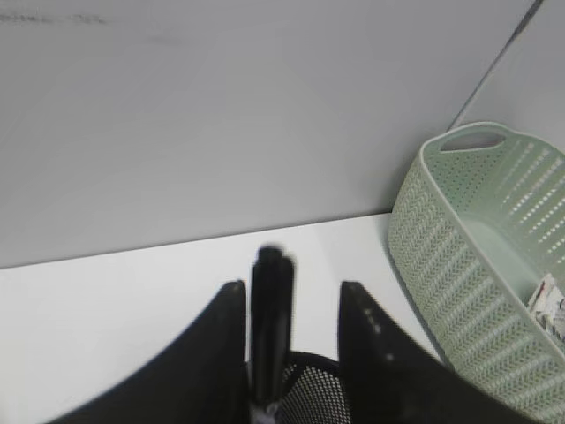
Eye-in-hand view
depth from camera for the spot at [108, 381]
Measure in mm. Leave out the unit.
=> 237
Find the depth of the spot at [461, 22]. Measure in mm. Leave out the unit.
=> 256
If I'm looking through this camera, how far away is the spot at [418, 388] (mm)? Leave out the unit.
=> 70
What distance separates the spot at [6, 303] from the camera (mm)? Leave out the unit.
=> 252
